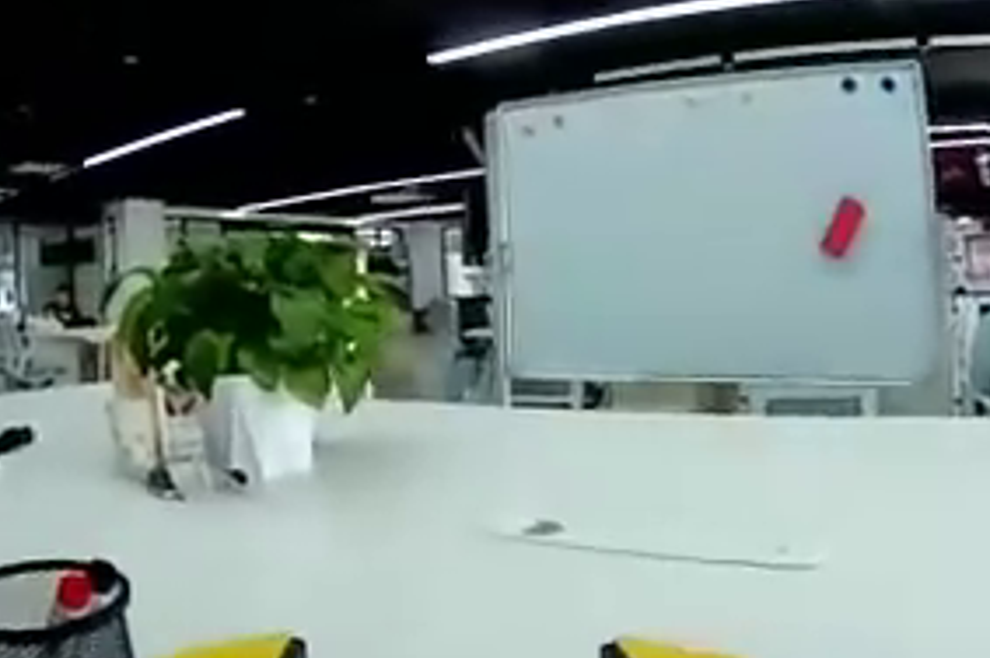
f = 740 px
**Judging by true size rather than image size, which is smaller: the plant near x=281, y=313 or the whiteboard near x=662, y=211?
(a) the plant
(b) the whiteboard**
(a) the plant

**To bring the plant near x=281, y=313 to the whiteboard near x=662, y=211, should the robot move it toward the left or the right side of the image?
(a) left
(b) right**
(b) right

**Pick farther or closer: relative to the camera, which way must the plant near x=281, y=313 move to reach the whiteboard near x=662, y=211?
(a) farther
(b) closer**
(a) farther

